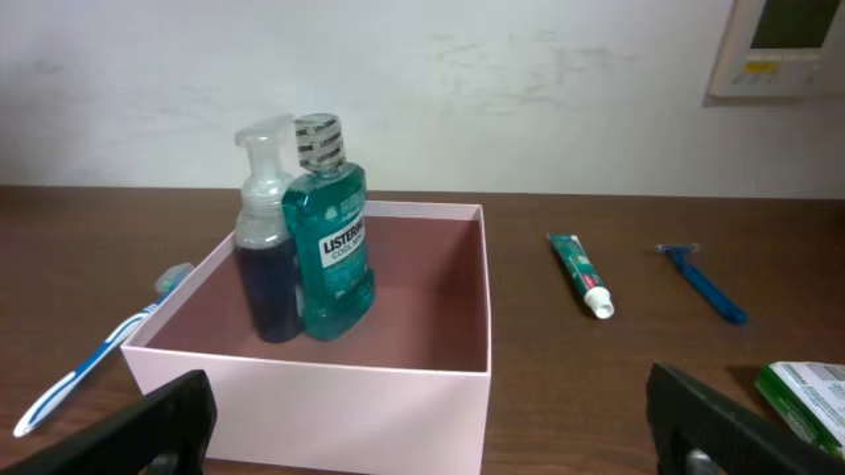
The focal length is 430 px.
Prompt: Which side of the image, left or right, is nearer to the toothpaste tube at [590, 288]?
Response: Right.

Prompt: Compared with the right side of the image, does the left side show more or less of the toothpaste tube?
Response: Less.

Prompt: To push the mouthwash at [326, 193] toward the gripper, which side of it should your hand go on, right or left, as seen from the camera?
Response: Left.

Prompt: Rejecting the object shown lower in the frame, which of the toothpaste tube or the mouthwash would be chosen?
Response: The mouthwash.

